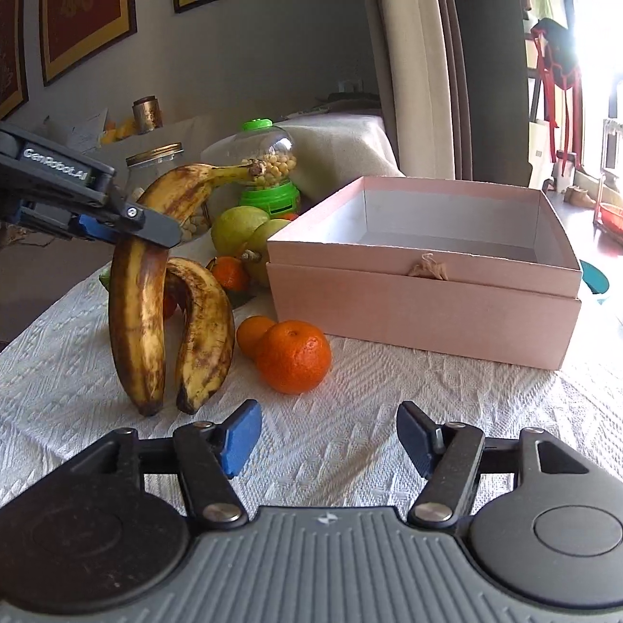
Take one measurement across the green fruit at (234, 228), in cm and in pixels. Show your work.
Real size ≈ 6.1 cm
Opposite edges: (215, 249), (254, 207)
Apparent size = √((254 - 215)² + (249 - 207)²) = 57 px
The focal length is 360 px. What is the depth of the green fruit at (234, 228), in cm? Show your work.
Distance = focal length × real size / apparent size = 360 × 6.1 / 57 = 38.5 cm
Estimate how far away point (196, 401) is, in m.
0.185
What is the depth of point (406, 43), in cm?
43.0
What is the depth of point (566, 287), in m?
0.159
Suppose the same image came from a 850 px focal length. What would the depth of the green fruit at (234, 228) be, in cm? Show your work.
Distance = focal length × real size / apparent size = 850 × 6.1 / 57 = 91.0 cm
